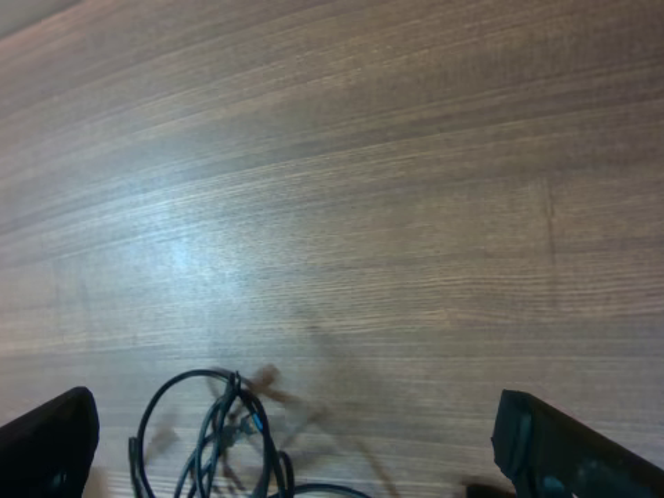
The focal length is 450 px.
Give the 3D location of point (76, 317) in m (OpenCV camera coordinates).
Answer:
(-0.272, 0.073, 0.459)

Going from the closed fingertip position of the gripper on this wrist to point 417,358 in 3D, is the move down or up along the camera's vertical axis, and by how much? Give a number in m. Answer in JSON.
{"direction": "down", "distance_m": 0.050}

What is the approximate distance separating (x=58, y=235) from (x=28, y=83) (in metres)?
0.19

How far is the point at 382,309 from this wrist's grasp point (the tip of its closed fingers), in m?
0.27

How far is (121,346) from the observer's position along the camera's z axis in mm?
439

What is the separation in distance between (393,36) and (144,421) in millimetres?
417

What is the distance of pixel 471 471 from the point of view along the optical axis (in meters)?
0.34

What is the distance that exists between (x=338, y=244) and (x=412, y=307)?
0.08m

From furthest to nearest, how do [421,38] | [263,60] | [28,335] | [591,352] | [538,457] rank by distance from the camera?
[28,335] > [263,60] > [421,38] > [591,352] > [538,457]

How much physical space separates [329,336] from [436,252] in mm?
110

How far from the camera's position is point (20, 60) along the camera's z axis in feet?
1.65

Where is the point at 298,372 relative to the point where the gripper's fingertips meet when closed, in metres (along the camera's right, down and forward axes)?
(-0.023, 0.071, 0.286)

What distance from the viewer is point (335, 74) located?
0.38 m

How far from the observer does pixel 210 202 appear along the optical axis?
0.41 meters

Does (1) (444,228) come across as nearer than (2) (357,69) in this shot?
Yes

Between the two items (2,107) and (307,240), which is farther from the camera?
(2,107)

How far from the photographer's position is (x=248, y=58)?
1.341ft

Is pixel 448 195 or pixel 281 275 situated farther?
pixel 281 275

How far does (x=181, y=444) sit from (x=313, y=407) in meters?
0.14

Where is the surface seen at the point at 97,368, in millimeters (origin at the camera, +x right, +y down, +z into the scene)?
(-242, 124, 447)

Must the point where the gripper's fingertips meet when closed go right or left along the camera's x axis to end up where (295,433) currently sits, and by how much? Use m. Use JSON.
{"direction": "left", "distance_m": 0.025}

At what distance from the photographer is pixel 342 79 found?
0.38m

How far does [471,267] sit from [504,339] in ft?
0.19

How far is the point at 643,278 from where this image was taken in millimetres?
310

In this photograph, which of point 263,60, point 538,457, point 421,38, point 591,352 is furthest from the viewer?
point 263,60

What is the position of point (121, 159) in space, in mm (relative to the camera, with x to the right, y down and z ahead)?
(-219, -92, 450)

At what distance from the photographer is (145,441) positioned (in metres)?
0.42
